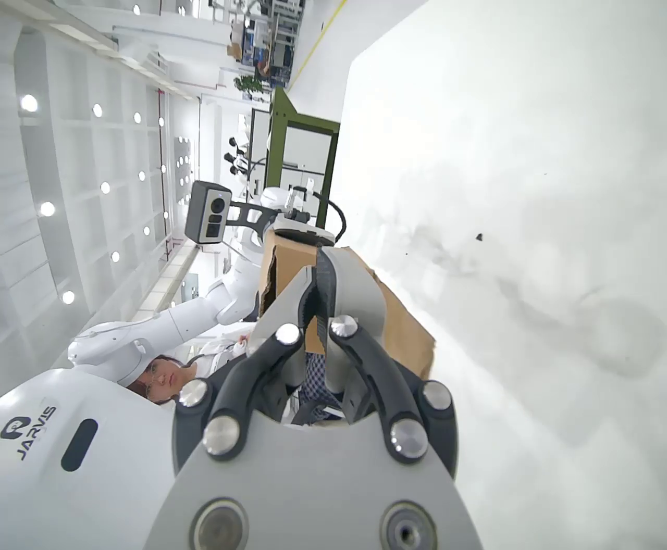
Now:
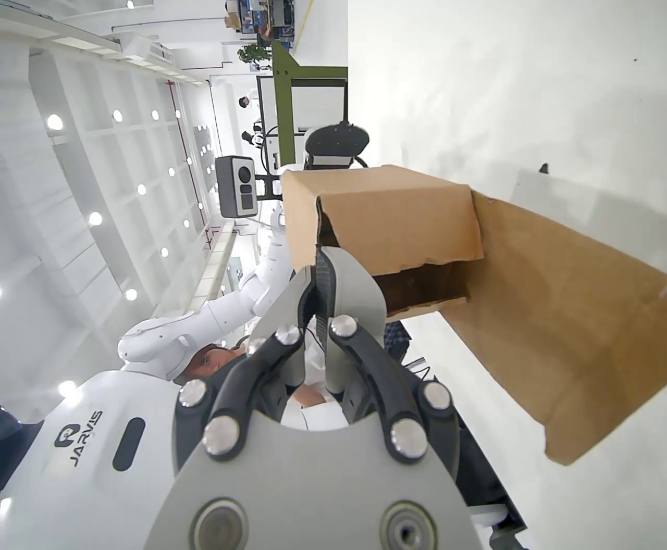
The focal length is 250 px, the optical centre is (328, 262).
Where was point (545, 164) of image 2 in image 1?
[480, 234]
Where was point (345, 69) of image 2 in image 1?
[337, 124]
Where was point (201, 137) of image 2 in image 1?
[181, 148]
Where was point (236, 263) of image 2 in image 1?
[193, 280]
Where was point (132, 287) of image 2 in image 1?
[71, 289]
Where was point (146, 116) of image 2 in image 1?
[128, 117]
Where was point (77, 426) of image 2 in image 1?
[27, 419]
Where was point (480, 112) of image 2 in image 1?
[440, 188]
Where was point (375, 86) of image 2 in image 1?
[362, 147]
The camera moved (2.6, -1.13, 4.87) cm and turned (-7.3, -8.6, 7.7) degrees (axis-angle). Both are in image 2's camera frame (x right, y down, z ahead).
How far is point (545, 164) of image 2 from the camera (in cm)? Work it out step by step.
Same point in image 1: (480, 234)
Lens distortion: too large to triangulate
Estimated depth ≈ 17.0 cm
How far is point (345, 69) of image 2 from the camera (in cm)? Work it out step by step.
Same point in image 1: (337, 124)
Lens distortion: too large to triangulate
Estimated depth ≈ 70.2 cm
